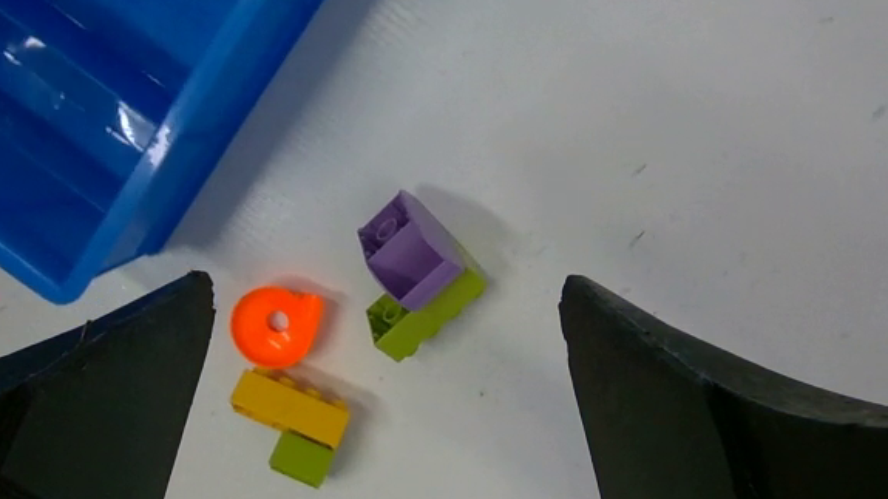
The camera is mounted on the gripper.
(1) Should a gripper that must stay clear of the purple lego located at (413,254) avoid moving left from the round orange lego located at (275,322), as seen by the camera?
Solution: No
(2) If the round orange lego located at (275,322) gets towed away from the middle of the image, which side goes last, left or right?
Solution: Right
